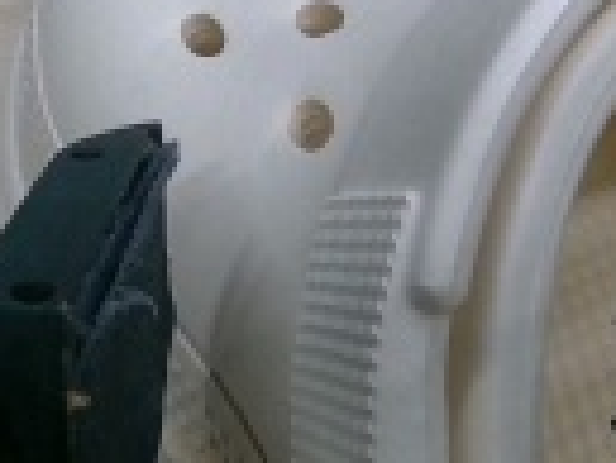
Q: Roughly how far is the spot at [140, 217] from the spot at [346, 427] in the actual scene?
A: Around 2.7 cm, point to point.
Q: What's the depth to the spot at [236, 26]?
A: Close to 12.8 cm.
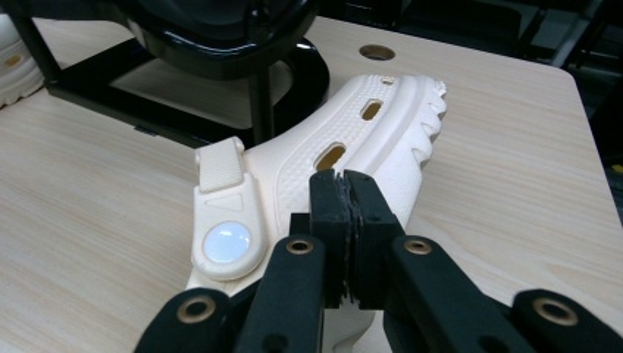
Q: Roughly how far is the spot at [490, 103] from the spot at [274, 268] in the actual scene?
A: Around 37.2 cm, point to point.
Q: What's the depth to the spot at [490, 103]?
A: Close to 35.5 cm.
